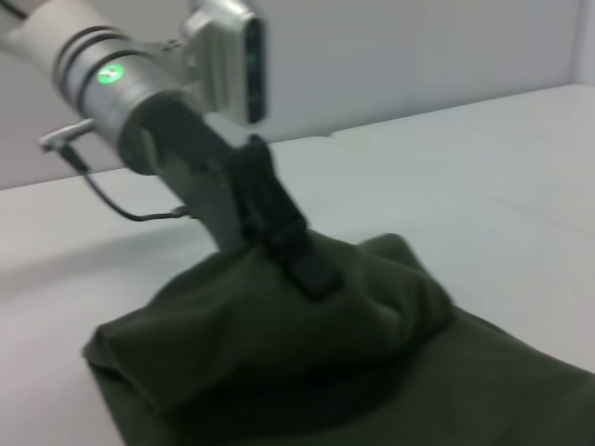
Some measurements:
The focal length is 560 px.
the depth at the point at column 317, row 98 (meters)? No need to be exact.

The camera is 0.94 m from the point at column 317, row 98.

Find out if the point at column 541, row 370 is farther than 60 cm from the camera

No

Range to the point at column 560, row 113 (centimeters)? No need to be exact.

96 cm, roughly.

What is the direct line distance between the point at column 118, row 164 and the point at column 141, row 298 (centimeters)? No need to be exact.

Somewhere around 41 cm.

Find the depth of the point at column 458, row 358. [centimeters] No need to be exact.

Roughly 35 cm from the viewpoint.

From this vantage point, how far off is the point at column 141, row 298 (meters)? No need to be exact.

I'd say 0.48 m.

